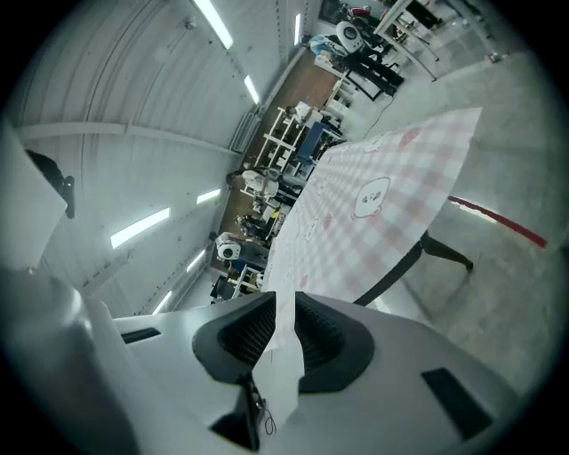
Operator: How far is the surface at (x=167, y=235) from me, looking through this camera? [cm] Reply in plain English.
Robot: 284 centimeters.
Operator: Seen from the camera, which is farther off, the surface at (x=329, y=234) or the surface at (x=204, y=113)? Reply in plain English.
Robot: The surface at (x=204, y=113).
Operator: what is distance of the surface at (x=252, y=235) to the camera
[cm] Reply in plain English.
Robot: 364 centimeters.
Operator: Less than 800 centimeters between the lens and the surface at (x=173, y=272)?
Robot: Yes
